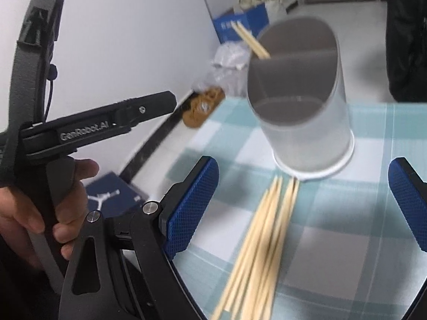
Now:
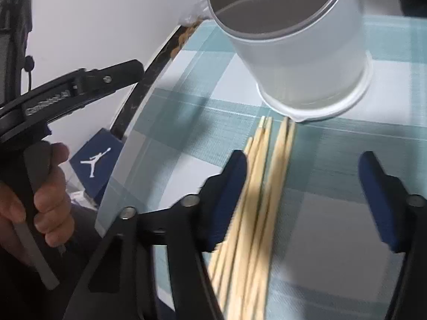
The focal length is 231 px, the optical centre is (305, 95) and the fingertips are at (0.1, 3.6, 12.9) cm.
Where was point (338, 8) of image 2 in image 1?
[329, 108]
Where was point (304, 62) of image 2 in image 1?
[308, 142]
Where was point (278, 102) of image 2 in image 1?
[288, 167]
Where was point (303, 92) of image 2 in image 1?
[306, 161]
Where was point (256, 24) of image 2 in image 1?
[277, 116]
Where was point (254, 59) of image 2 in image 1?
[274, 137]
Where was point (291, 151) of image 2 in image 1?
[296, 200]
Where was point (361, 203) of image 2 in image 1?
[346, 233]
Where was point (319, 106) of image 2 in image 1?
[317, 170]
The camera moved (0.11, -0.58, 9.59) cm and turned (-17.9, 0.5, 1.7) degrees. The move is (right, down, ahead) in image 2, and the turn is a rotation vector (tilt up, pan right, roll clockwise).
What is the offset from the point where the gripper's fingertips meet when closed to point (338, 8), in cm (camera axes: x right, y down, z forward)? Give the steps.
In image 1: (329, 108)
Lens distortion: too large to triangulate
Estimated depth ≈ 12.4 cm
Right of the camera ≈ 1.9 cm
Down from the camera ≈ -5.0 cm
Offset = (right, down, depth) − fingertips = (1.9, -5.0, 12.4) − (0.1, 3.6, 12.9) = (1.8, -8.6, -0.5) cm
Would the fingertips close on that exact spot? no
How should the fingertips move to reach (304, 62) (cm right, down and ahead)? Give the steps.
In image 1: (308, 142)
Lens distortion: small
Without the rotation = (308, 142) rotated by (17.9, -0.5, -1.7) degrees = (306, 69)
Shift in y = 69 − 62 = 7 px, too small to triangulate
Estimated depth ≈ 14.6 cm
Right of the camera = (x − centre x) × depth ÷ focal length = (304 − 305) × 14.6 ÷ 231 = -0.1 cm
Down from the camera = (y − centre y) × depth ÷ focal length = (62 − 95) × 14.6 ÷ 231 = -2.1 cm
Offset = (right, down, depth) − fingertips = (-0.1, -2.1, 14.6) − (0.1, 3.6, 12.9) = (-0.2, -5.7, 1.7) cm
Would the fingertips close on that exact spot? no
